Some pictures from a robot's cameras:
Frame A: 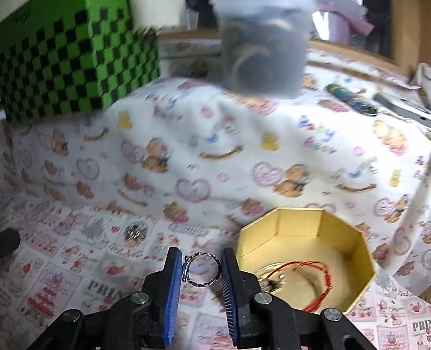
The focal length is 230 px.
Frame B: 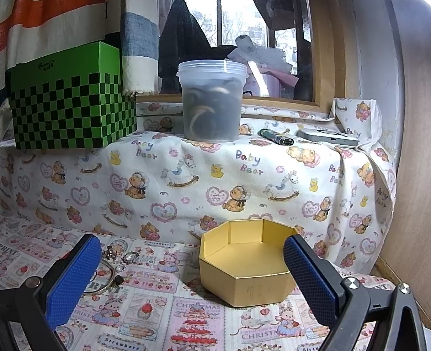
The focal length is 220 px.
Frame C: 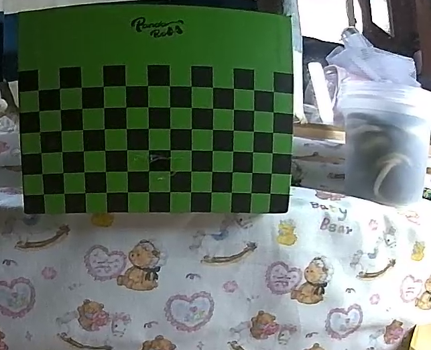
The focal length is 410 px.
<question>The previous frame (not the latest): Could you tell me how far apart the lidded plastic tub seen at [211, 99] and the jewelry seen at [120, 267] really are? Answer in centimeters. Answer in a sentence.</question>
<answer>The lidded plastic tub seen at [211, 99] and the jewelry seen at [120, 267] are 24.0 cm apart.</answer>
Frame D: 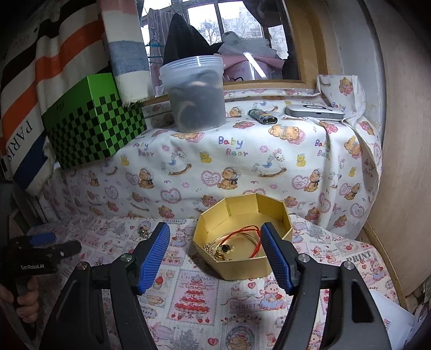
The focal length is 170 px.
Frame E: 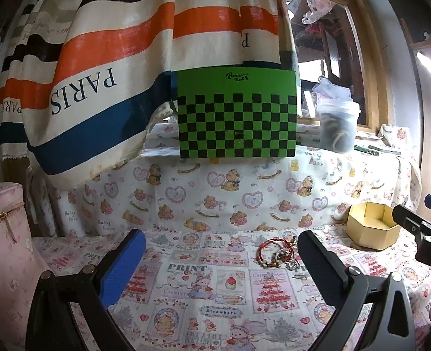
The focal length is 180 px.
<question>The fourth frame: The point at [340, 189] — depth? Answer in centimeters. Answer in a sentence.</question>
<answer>As far as I can tell, the point at [340, 189] is 22.0 cm from the camera.</answer>
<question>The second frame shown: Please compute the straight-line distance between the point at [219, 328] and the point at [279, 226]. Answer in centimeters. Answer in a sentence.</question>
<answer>From the point at [219, 328] to the point at [279, 226] it is 15.5 cm.</answer>
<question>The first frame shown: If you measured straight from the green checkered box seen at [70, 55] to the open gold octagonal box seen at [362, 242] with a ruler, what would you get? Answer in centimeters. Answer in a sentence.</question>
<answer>Taking depth into account, the green checkered box seen at [70, 55] and the open gold octagonal box seen at [362, 242] are 30.6 cm apart.</answer>
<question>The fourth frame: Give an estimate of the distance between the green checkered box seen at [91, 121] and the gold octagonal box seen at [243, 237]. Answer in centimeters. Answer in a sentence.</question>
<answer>The 3D distance between the green checkered box seen at [91, 121] and the gold octagonal box seen at [243, 237] comes to 28.0 cm.</answer>
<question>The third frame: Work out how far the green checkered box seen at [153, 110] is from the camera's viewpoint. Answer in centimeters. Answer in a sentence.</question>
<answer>The green checkered box seen at [153, 110] sits 24.8 cm from the camera.</answer>
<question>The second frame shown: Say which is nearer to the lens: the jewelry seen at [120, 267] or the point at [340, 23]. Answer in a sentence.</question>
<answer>Of the jewelry seen at [120, 267] and the point at [340, 23], the shallower in depth is the jewelry seen at [120, 267].</answer>
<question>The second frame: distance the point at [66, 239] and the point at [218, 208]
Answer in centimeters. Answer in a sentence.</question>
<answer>A straight line from the point at [66, 239] to the point at [218, 208] would be 23.5 cm long.</answer>
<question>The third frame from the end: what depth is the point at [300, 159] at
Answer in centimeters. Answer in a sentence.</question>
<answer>The distance between the lens and the point at [300, 159] is 41.7 cm.</answer>
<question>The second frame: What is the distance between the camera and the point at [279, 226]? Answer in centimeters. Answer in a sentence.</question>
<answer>The distance from the camera to the point at [279, 226] is 27.8 cm.</answer>
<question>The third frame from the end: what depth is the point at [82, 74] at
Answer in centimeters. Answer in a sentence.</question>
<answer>The distance from the camera to the point at [82, 74] is 23.6 cm.</answer>
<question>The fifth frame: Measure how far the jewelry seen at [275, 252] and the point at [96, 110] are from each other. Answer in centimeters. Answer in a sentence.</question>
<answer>The jewelry seen at [275, 252] and the point at [96, 110] sit about 36.1 cm from each other.</answer>
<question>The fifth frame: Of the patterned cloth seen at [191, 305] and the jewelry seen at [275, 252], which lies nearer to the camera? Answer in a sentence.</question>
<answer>Depth-wise, of the patterned cloth seen at [191, 305] and the jewelry seen at [275, 252], the nearer is the patterned cloth.</answer>
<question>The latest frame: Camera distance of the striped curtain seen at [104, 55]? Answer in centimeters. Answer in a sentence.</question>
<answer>The distance between the lens and the striped curtain seen at [104, 55] is 20.5 cm.</answer>
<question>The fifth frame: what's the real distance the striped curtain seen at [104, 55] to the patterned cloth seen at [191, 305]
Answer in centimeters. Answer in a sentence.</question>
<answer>The vector from the striped curtain seen at [104, 55] to the patterned cloth seen at [191, 305] has a length of 37.9 cm.</answer>
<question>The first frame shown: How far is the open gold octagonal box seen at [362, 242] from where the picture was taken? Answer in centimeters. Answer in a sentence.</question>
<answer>The distance between the lens and the open gold octagonal box seen at [362, 242] is 17.4 cm.</answer>
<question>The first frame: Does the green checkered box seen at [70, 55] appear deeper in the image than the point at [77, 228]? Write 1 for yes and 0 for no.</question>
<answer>0</answer>
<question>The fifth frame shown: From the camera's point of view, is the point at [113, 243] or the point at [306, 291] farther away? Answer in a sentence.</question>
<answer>Given the point at [306, 291] and the point at [113, 243], the farther one from the lens is the point at [113, 243].</answer>
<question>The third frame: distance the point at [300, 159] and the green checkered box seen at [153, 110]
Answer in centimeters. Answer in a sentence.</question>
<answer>The point at [300, 159] and the green checkered box seen at [153, 110] sit about 21.1 cm from each other.</answer>
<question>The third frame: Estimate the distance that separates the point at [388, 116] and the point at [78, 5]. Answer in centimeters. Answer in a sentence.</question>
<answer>The vector from the point at [388, 116] to the point at [78, 5] has a length of 28.1 cm.</answer>
